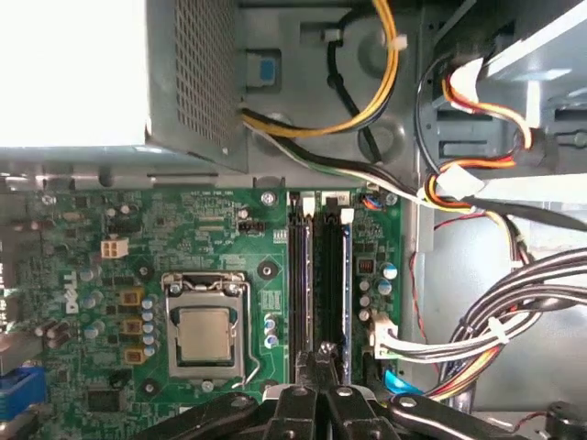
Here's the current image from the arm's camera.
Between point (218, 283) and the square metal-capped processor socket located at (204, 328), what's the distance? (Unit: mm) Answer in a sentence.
Measured in 3D, the distance from point (218, 283) to the square metal-capped processor socket located at (204, 328) is 28 mm.
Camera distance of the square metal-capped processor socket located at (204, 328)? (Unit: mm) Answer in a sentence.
In this image, the depth of the square metal-capped processor socket located at (204, 328) is roughly 218 mm.
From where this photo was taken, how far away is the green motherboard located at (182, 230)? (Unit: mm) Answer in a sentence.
The z-distance from the camera to the green motherboard located at (182, 230) is 219 mm.
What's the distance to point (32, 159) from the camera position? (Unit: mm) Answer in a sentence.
Point (32, 159) sits 112 mm from the camera.
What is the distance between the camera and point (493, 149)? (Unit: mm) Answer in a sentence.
Point (493, 149) lies at roughly 217 mm from the camera.
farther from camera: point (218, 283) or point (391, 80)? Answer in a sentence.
Of point (218, 283) and point (391, 80), the one sitting further away is point (218, 283).
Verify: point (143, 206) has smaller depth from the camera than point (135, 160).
No.
